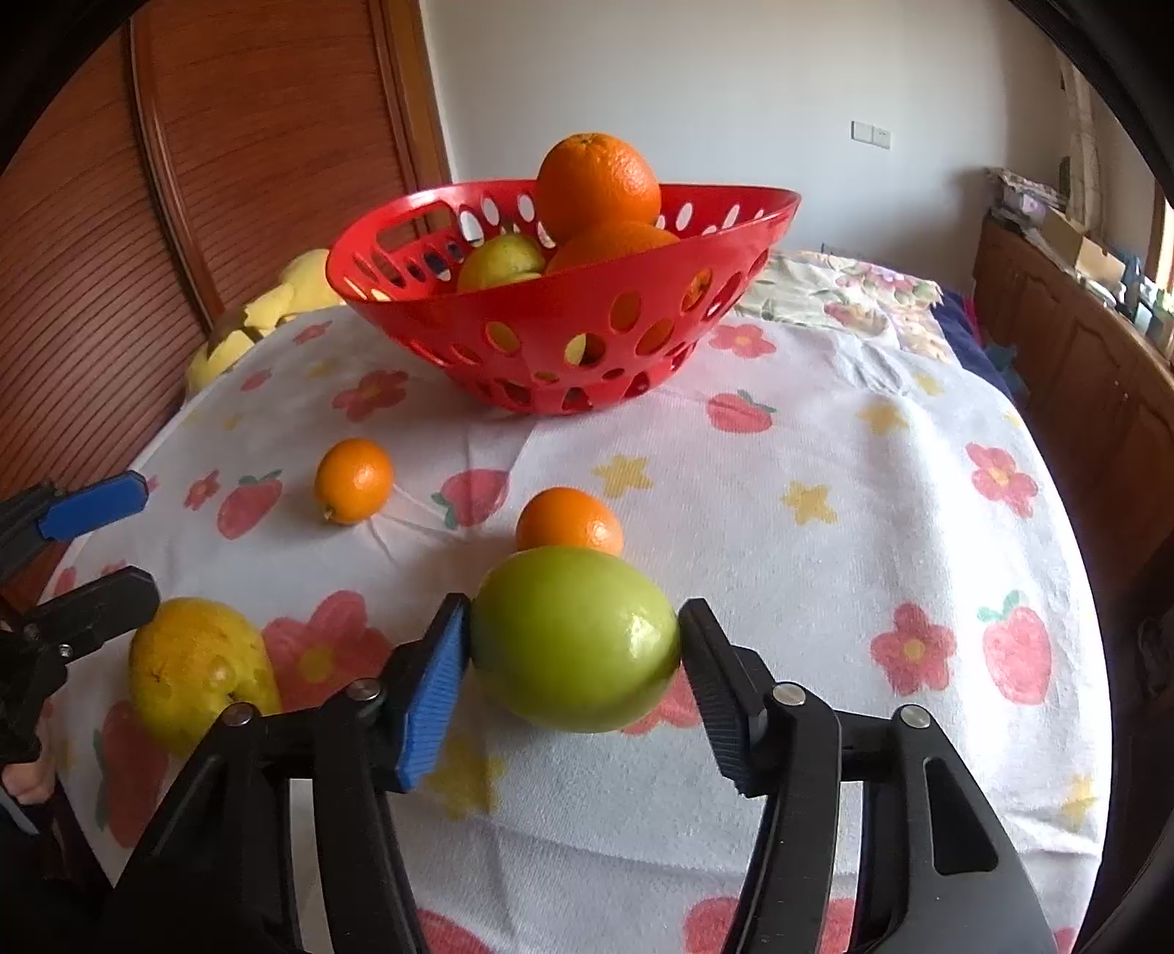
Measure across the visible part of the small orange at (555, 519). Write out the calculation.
Actual span: about 3.3 cm
Edges: (519, 518), (619, 523)
Span in the image = sqrt((619 - 519)^2 + (523 - 518)^2) = 100 px
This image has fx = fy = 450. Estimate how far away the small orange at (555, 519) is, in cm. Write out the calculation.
Distance from the camera = focal length * actual span / span in the image = 450 * 3.3 / 100 = 14.8 cm
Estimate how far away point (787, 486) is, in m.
0.175
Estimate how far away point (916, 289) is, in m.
0.858
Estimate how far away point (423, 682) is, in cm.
7.9
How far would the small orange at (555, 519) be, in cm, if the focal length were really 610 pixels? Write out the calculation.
Distance from the camera = focal length * actual span / span in the image = 610 * 3.3 / 100 = 20.1 cm
